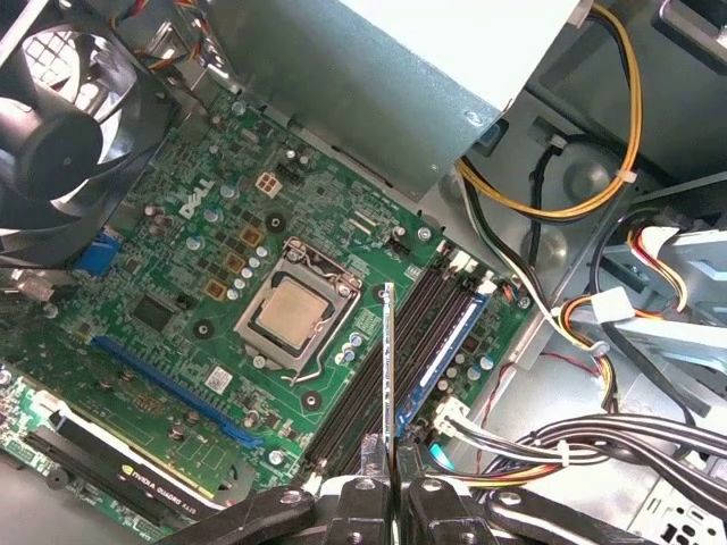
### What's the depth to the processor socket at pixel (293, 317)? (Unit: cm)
Close to 25.9 cm.

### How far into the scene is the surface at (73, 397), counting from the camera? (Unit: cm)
About 19.2 cm from the camera.

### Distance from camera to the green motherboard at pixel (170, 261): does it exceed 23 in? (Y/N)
N.

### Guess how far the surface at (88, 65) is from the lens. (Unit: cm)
Approximately 15.9 cm.

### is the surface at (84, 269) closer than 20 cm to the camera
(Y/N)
N.

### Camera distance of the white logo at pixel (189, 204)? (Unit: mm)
Somewhere near 262 mm.

